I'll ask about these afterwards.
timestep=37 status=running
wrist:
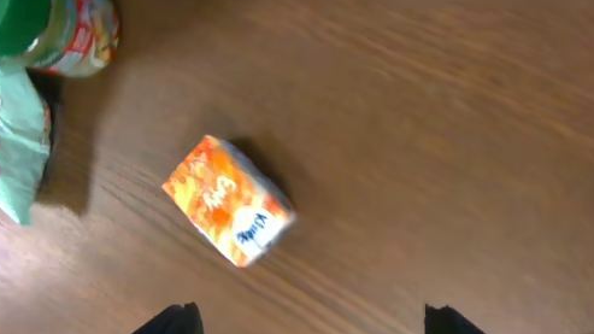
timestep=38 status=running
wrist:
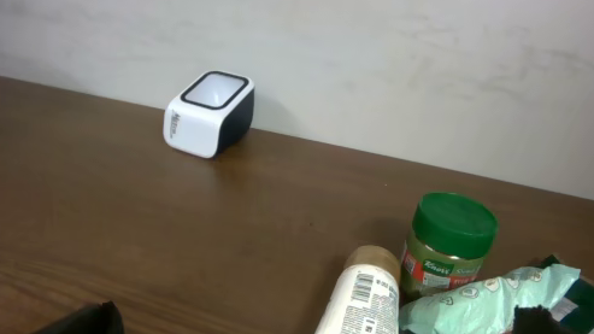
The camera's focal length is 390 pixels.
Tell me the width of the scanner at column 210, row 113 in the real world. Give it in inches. 4.7 inches.
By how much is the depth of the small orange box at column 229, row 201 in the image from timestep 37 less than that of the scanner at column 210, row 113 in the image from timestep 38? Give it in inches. 10.7 inches.
